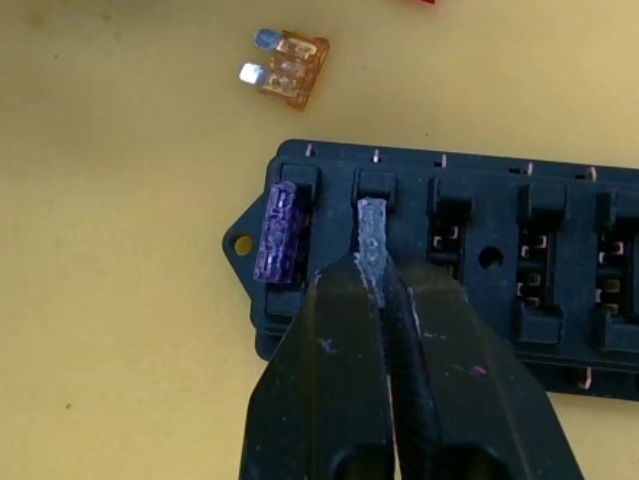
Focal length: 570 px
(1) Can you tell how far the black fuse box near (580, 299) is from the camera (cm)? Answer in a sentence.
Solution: It's about 11.5 cm away.
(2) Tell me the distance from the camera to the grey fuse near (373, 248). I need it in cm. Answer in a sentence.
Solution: The camera is 10.2 cm from the grey fuse near (373, 248).
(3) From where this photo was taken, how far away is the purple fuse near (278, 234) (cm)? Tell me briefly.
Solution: Depth: 11.7 cm.
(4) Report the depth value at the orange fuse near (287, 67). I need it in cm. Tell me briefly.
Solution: Maybe 14.0 cm.
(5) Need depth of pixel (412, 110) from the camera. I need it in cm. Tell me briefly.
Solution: 13.6 cm, roughly.
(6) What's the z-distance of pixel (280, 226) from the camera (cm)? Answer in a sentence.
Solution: Pixel (280, 226) sits about 11.7 cm away.
